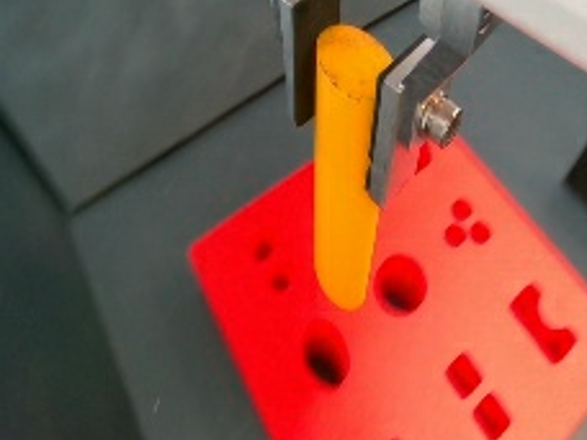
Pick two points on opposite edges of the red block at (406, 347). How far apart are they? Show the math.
Physical size: about 23.2 cm
Endpoints: (273, 439), (553, 247)
Apparent size = sqrt((553 - 273)^2 + (439 - 247)^2) = 340 px
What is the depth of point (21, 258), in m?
0.273
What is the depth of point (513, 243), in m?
0.308
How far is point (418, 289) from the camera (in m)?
0.305
